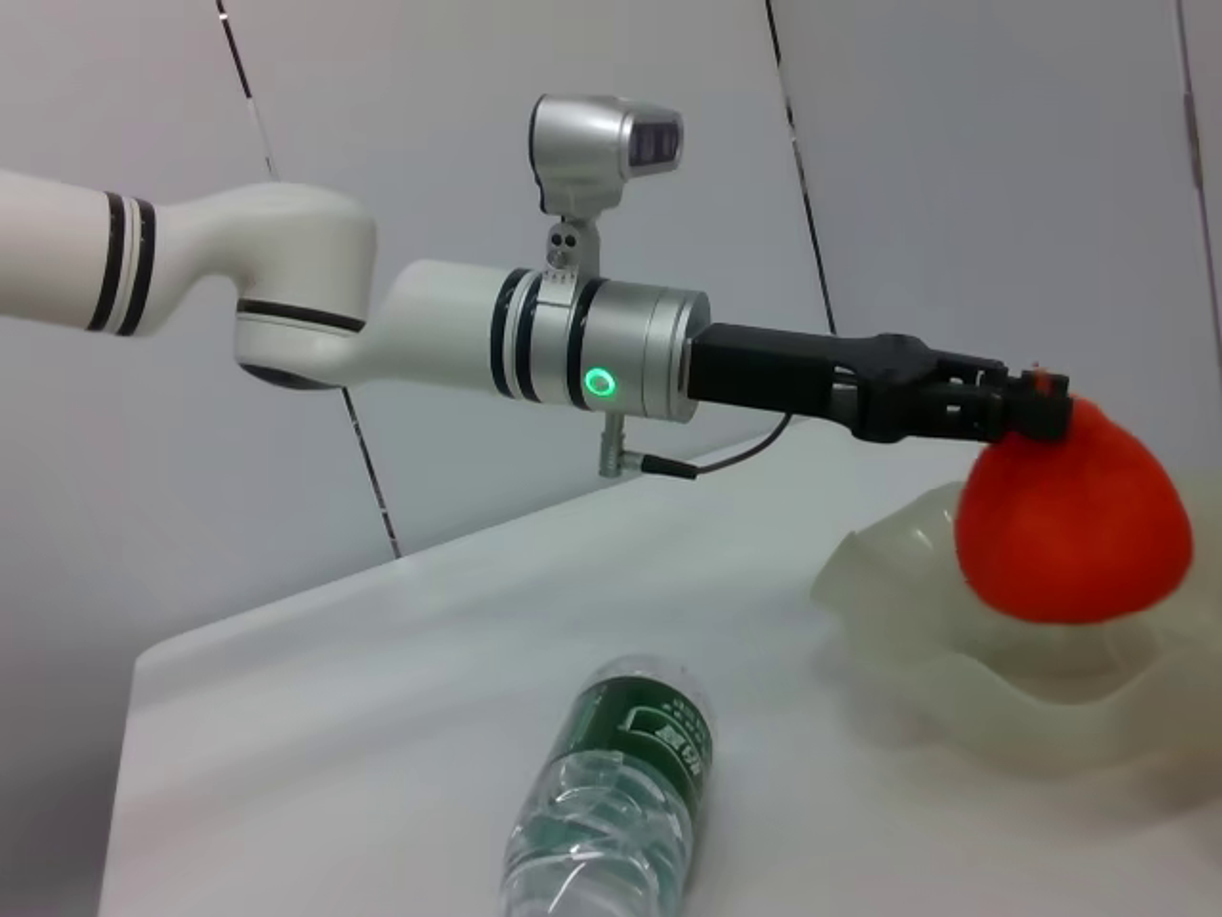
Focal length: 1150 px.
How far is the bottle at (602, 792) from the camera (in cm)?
40.7
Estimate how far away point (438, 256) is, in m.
0.887
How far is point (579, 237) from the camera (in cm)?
47.4
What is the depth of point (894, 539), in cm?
54.6
